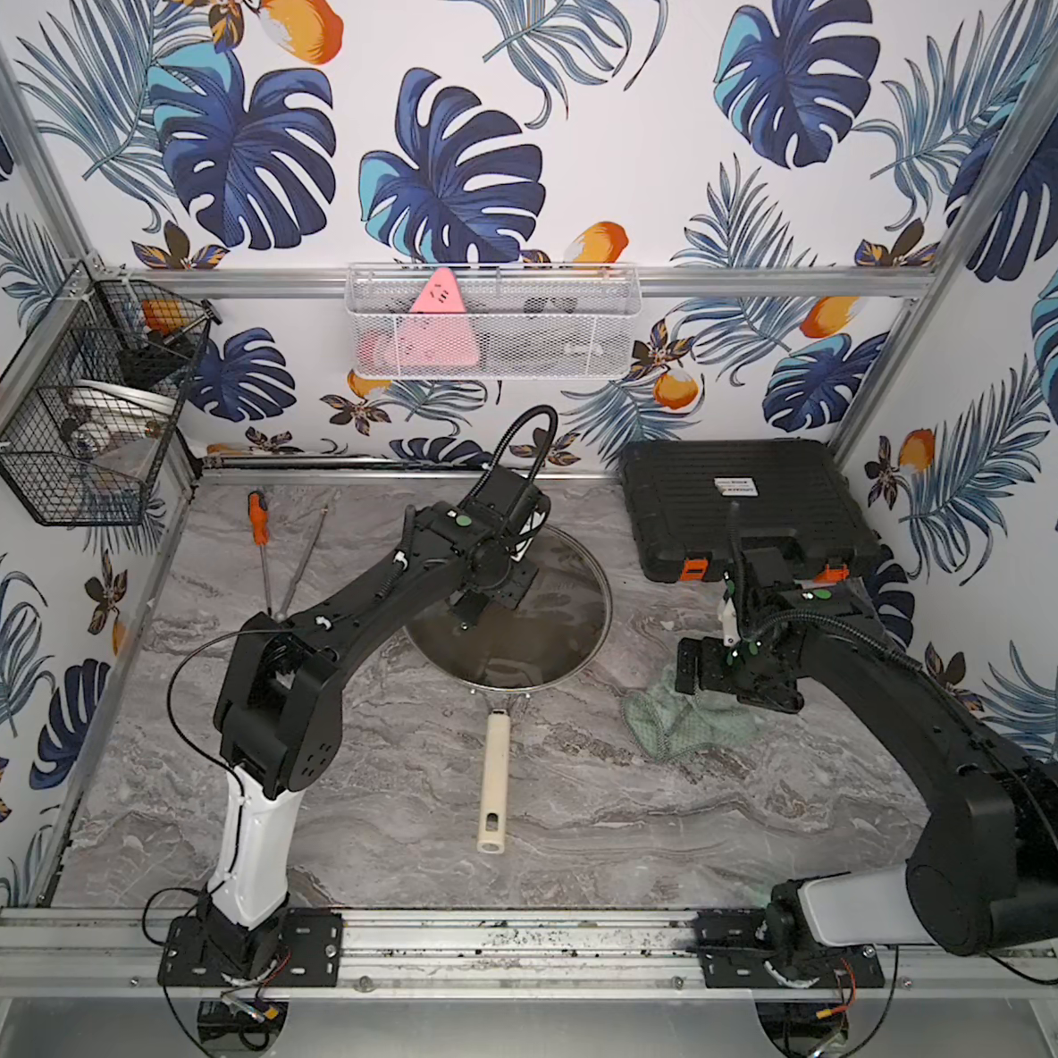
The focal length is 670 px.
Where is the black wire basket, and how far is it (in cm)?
(97, 387), 80.1 cm
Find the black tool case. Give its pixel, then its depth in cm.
(758, 508), 111.4 cm
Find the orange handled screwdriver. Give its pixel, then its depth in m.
(257, 510), 1.160 m
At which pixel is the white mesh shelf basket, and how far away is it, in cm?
(550, 316), 103.8 cm
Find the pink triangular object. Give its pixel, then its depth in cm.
(438, 331), 88.1 cm
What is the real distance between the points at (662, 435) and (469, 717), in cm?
63.0
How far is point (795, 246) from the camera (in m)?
0.930
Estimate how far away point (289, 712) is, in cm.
51.5
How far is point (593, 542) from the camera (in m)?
1.162
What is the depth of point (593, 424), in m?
1.184
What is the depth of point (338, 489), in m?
1.227
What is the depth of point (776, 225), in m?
0.905
